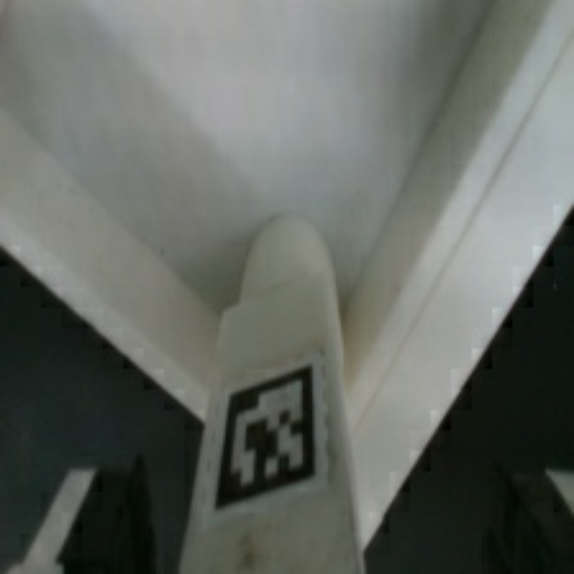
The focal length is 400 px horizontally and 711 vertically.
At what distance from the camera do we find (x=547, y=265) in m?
0.144

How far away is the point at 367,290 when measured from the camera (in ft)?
0.437

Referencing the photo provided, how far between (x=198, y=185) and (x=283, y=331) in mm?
48

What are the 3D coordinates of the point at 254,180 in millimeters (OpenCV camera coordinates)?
(-12, -19, 133)

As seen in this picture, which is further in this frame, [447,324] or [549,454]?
[549,454]

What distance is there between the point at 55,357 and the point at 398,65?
13.6 cm

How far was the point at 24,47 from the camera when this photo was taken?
12.1 centimetres

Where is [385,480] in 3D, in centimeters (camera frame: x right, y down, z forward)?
(3.1, 3.7, 13.3)

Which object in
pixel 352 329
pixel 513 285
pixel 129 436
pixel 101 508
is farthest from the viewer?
pixel 129 436

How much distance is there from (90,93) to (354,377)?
95 mm

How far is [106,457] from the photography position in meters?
0.167

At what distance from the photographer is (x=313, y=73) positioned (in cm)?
12.4

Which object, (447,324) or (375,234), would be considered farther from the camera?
(375,234)

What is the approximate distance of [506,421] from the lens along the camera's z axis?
16.2 centimetres

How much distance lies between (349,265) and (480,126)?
5.0cm

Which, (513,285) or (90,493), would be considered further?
(513,285)

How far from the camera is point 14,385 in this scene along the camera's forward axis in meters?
0.157

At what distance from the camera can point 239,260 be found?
0.461 ft

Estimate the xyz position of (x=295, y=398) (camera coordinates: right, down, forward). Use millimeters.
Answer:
(1, 14, 90)

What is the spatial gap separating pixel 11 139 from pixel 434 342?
5.14 inches

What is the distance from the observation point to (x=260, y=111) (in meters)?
0.127

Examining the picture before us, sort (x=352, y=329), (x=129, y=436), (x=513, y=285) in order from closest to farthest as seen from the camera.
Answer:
1. (x=513, y=285)
2. (x=352, y=329)
3. (x=129, y=436)

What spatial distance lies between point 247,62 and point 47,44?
0.195 feet
